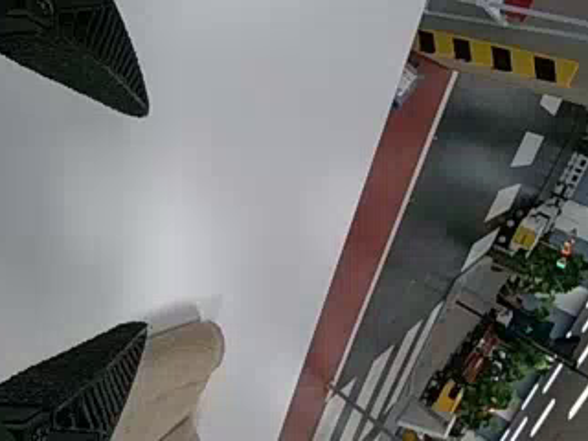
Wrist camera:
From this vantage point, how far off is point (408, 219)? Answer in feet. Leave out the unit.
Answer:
10.9
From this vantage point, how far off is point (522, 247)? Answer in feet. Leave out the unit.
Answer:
25.7
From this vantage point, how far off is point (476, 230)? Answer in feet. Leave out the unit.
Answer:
19.2
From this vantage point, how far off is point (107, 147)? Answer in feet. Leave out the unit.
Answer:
0.8
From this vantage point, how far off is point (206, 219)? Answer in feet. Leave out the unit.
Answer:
1.2
